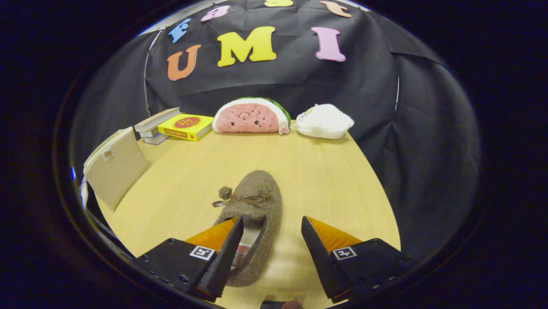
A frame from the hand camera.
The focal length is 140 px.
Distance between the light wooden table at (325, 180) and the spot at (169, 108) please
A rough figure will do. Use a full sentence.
The distance from the light wooden table at (325, 180) to the spot at (169, 108) is 1.19 meters.
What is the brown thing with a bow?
A slip-on shoe
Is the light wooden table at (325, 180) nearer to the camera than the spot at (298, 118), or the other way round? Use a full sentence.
Weighing the spot at (298, 118) against the light wooden table at (325, 180) for camera distance, the nearer is the light wooden table at (325, 180).
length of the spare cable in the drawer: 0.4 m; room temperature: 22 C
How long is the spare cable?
The spare cable is 0.4 m long.
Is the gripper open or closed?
The gripper is open.
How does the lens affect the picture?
It gives a curved fisheye view with dark edges.
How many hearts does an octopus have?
Three hearts
